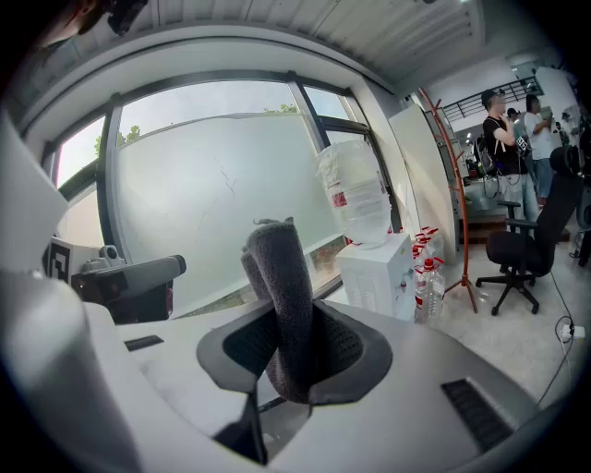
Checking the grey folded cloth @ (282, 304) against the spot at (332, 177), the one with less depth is the grey folded cloth @ (282, 304).
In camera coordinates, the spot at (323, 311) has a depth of 8.6 centimeters.
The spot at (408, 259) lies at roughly 55.9 centimeters from the camera.
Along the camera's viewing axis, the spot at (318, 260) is 123.8 centimeters out.
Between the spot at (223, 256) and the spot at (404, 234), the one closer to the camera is the spot at (404, 234).
